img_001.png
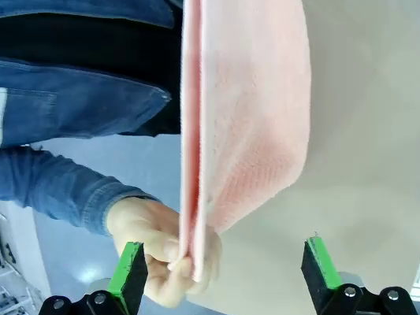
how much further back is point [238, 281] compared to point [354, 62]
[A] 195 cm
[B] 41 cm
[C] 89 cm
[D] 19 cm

[D]

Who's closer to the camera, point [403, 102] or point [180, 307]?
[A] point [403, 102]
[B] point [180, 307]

[A]

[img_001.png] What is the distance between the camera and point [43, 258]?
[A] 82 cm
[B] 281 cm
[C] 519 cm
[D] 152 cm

[B]

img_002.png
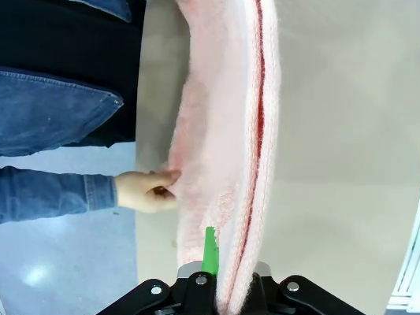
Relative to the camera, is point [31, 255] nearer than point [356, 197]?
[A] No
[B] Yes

[A]

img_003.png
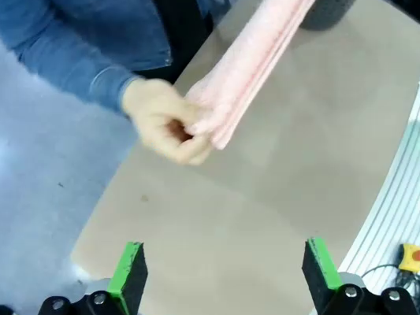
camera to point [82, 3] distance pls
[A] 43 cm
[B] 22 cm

[A]

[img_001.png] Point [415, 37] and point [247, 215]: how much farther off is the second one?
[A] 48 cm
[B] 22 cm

[B]

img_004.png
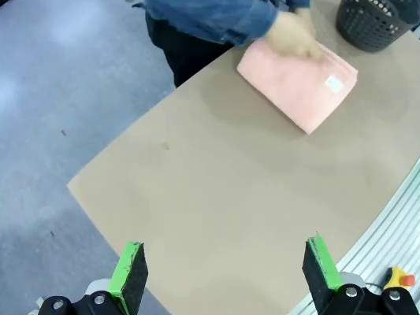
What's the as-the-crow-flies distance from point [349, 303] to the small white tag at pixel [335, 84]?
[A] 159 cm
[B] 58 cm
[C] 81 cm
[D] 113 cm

[B]

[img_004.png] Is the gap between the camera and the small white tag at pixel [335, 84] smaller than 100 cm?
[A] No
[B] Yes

[B]

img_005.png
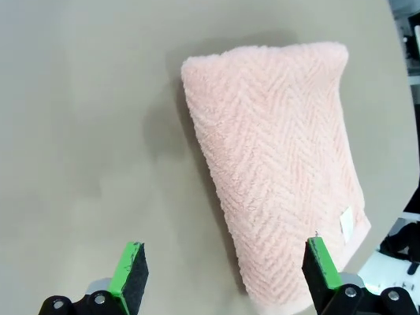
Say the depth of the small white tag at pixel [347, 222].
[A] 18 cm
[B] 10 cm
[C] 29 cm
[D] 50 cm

[C]

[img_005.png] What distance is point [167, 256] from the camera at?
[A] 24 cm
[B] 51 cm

[A]

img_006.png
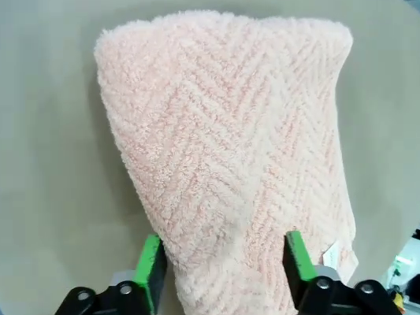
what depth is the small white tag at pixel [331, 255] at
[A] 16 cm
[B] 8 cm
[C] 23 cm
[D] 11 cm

[C]

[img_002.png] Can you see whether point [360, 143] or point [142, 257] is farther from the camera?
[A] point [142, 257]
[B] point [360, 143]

[A]

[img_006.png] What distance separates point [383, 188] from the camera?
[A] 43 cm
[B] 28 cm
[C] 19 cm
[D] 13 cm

[A]

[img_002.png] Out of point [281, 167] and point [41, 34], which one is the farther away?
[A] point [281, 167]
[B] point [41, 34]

[A]

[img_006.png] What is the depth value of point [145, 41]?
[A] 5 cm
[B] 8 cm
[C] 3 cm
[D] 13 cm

[D]

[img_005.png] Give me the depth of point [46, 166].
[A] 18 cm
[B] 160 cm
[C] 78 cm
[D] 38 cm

[A]

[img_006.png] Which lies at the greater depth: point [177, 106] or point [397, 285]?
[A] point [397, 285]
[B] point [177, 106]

[A]

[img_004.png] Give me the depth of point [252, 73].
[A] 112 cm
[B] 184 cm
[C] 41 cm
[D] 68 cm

[D]

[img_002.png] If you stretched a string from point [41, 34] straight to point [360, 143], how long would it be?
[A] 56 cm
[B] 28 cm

[A]

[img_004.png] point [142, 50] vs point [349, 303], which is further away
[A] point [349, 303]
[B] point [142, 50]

[B]

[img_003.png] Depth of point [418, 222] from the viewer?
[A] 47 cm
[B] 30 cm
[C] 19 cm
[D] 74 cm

[D]

